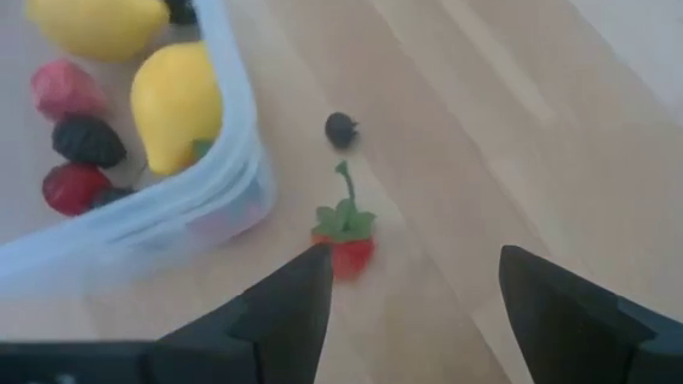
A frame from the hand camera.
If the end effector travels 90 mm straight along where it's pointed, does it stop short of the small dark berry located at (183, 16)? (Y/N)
Y.
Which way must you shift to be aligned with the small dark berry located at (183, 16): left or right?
Left.
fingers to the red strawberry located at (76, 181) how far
0.160 m.
